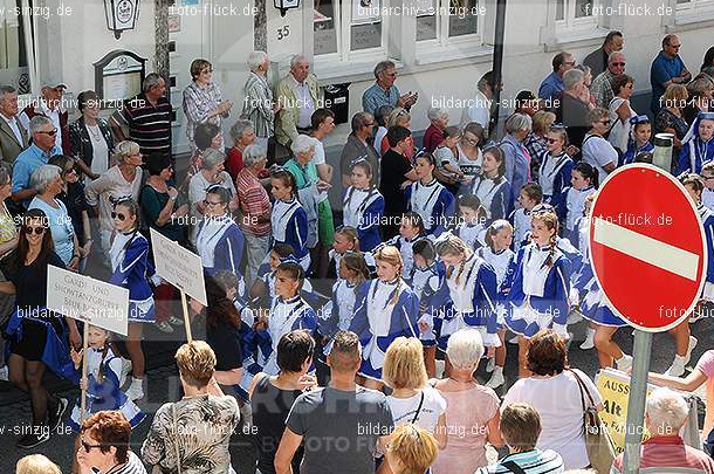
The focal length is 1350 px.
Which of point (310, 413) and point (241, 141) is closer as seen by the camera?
point (310, 413)

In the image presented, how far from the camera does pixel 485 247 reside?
34.4 feet

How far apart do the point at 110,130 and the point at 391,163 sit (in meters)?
2.76

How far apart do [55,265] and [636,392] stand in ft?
17.9

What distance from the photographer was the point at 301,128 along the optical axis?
46.6ft

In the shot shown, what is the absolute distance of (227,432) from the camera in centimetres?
715

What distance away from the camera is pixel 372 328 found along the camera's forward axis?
31.4 feet

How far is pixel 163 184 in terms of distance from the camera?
1146 centimetres

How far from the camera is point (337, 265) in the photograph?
10344mm

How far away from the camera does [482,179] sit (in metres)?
11.9

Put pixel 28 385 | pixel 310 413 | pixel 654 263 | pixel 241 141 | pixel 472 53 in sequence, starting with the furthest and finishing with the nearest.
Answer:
pixel 472 53 → pixel 241 141 → pixel 28 385 → pixel 310 413 → pixel 654 263

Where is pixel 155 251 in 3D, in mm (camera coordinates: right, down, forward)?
(-1352, 94, 9035)

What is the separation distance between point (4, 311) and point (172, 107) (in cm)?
423

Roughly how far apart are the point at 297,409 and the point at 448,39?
1076 cm

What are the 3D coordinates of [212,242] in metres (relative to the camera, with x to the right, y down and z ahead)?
(-1.11, 0.05, 10.40)

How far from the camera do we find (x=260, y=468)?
7.55 metres

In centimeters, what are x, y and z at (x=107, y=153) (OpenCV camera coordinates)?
(-232, -77, 1250)

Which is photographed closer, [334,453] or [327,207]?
[334,453]

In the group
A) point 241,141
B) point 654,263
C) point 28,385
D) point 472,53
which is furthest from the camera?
point 472,53

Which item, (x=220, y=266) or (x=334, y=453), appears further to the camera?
(x=220, y=266)

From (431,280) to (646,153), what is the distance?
392 cm

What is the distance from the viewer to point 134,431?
979 cm

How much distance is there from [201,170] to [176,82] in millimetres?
3204
